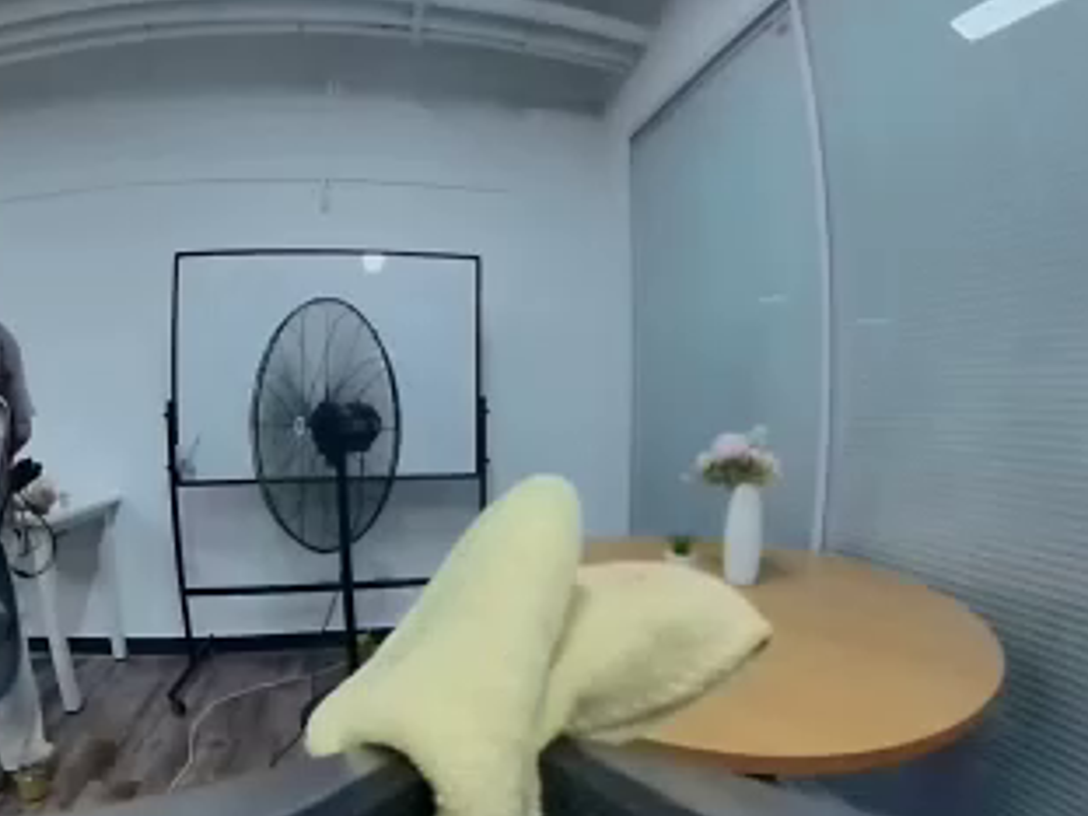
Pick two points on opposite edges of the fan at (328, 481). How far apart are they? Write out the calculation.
True size ≈ 42.8 cm
Edges: (260, 481), (393, 481)
Apparent size = 393 - 260 = 133 px
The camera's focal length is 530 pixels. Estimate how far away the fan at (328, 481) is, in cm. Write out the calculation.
Depth = focal length * true size / apparent size = 530 * 42.8 / 133 = 170.6 cm
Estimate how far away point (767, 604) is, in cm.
89.4
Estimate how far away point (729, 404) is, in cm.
167.3
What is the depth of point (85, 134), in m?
1.838
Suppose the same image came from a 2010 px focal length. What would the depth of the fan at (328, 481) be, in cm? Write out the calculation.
Depth = focal length * true size / apparent size = 2010 * 42.8 / 133 = 646.8 cm
